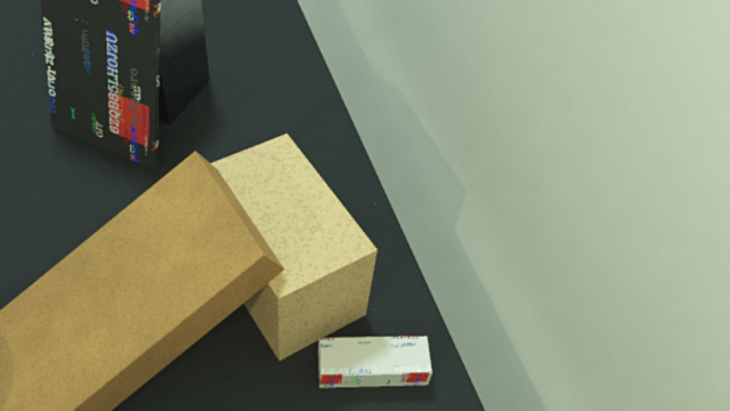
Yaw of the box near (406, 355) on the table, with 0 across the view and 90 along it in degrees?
4

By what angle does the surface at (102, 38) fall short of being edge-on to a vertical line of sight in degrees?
15

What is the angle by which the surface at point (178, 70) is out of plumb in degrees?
0

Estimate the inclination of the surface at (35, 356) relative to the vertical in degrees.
62

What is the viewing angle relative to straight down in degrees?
39

